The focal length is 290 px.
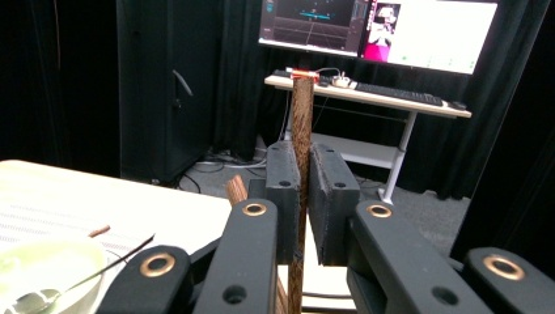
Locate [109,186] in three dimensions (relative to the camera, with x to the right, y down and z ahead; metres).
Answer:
(-0.330, 0.058, 0.558)

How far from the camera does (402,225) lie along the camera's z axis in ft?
0.214

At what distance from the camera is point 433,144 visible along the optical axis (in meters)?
1.973

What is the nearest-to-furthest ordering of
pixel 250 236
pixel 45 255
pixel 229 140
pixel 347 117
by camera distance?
1. pixel 250 236
2. pixel 45 255
3. pixel 347 117
4. pixel 229 140

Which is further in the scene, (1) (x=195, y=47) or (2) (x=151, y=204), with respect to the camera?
(1) (x=195, y=47)

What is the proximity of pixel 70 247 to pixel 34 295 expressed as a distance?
5.1cm

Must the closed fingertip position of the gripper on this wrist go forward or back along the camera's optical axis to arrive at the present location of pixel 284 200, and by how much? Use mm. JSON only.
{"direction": "back", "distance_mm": 35}

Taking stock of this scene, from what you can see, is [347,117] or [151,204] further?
[347,117]

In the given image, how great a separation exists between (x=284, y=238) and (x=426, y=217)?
2047 mm

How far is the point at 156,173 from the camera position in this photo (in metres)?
1.646

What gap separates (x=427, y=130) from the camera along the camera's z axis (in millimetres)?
1947

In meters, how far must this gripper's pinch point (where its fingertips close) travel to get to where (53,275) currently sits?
0.362

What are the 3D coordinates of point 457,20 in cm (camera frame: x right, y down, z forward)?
(93.2, -70.6, 145.4)

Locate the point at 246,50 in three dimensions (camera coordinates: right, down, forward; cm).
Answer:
(-20.6, -73.8, 196.3)

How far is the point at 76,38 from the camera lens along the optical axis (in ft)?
4.004

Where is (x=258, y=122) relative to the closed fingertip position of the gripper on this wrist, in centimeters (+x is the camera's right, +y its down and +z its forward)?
(-14.5, -27.0, 204.5)

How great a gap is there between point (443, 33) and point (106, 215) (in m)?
1.719

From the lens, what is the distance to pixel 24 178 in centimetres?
54.5

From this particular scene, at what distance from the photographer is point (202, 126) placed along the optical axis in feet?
6.501

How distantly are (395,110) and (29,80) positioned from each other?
6.346 feet

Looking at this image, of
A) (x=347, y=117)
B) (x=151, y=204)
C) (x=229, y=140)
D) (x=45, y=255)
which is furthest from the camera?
(x=229, y=140)

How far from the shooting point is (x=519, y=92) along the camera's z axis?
3.248 feet

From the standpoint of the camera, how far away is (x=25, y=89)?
3.974 ft

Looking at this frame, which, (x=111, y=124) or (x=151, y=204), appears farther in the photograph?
(x=111, y=124)

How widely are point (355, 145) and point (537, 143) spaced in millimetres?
954

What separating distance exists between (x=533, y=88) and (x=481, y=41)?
1.985ft

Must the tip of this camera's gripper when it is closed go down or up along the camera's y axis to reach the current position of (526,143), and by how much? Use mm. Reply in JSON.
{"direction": "up", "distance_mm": 57}
